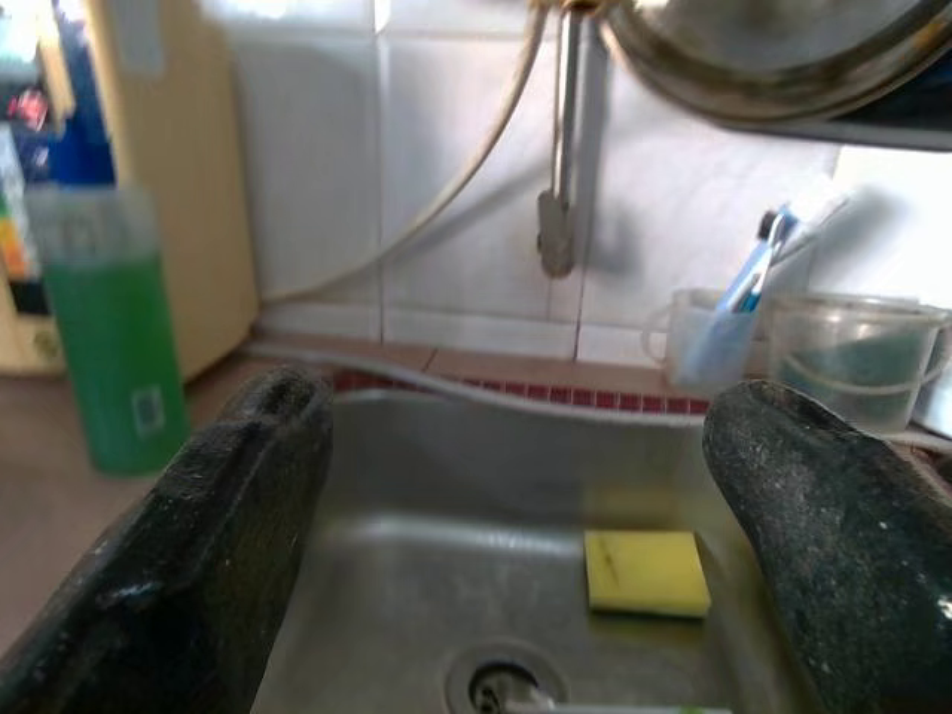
Operator: whats closer to the camera the yellow sponge or the shallow round steel dish
Reply in plain English.
Robot: Of the yellow sponge and the shallow round steel dish, nearest the camera position is the shallow round steel dish.
Operator: Could you tell me the width of the yellow sponge? Reply in plain English.
Robot: The physical width of the yellow sponge comes out to 9.2 centimeters.
